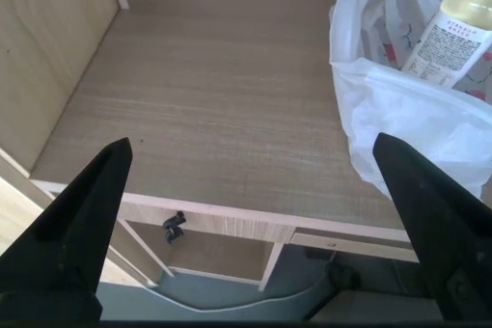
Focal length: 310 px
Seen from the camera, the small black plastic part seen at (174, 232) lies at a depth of 0.413 meters.
